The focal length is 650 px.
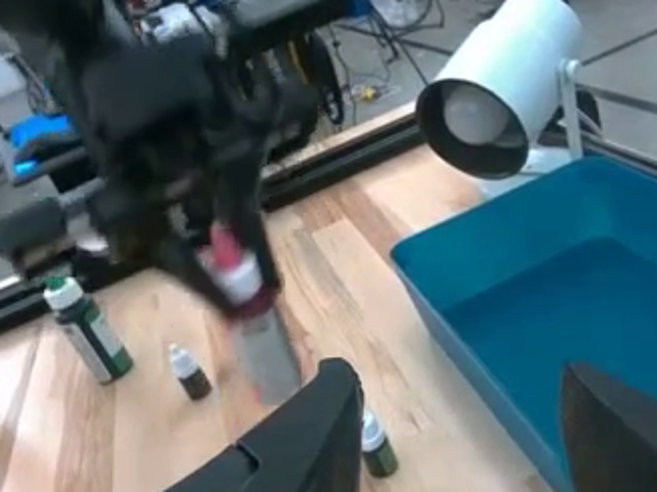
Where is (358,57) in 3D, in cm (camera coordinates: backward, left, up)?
(-474.1, -22.8, 134.6)

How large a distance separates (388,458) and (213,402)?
0.18 m

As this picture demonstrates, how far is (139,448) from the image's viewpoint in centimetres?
50.3

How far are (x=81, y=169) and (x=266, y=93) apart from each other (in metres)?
0.91

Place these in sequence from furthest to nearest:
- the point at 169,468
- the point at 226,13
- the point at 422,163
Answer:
the point at 226,13
the point at 422,163
the point at 169,468

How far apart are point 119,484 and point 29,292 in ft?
1.34

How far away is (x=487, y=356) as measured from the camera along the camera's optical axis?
17.70 inches

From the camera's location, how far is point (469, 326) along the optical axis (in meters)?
0.48

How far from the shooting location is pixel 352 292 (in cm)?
58.5

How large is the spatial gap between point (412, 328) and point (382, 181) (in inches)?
12.07

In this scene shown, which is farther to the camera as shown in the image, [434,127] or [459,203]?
[459,203]

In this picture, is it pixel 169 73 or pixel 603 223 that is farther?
pixel 603 223

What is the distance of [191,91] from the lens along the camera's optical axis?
0.33 meters

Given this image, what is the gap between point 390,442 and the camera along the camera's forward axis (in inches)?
16.20

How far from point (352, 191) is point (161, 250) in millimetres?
449

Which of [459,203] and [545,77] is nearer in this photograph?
[545,77]

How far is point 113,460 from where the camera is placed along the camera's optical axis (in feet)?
1.65

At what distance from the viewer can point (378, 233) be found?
0.67 m

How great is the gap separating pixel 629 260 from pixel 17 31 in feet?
1.38

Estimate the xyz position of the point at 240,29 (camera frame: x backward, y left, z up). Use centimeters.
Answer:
(-129.9, 16.5, 41.6)

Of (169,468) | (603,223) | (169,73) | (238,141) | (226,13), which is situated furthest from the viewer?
(226,13)

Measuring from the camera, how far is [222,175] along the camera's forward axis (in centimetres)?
36.0

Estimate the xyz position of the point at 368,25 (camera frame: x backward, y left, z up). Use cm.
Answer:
(-500.2, -31.6, 166.3)
